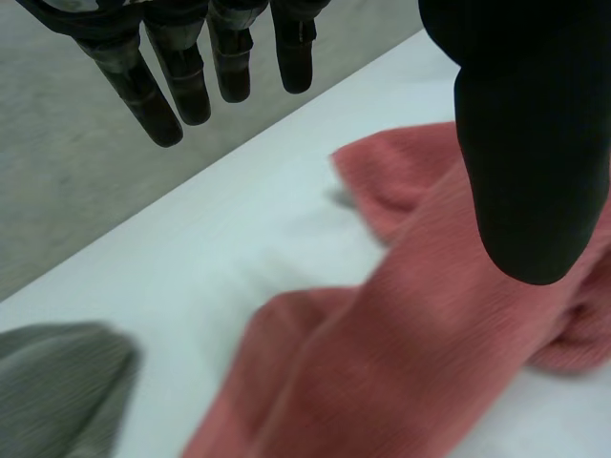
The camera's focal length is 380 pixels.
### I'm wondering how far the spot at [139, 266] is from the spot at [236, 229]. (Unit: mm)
135

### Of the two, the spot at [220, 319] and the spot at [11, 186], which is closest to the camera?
spot at [220, 319]

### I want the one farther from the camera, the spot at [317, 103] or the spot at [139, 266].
spot at [317, 103]

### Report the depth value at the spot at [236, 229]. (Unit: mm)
434

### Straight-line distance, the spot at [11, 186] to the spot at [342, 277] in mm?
506

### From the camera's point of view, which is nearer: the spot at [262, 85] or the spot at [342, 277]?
spot at [342, 277]

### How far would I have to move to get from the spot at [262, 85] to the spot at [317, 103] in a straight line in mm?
106

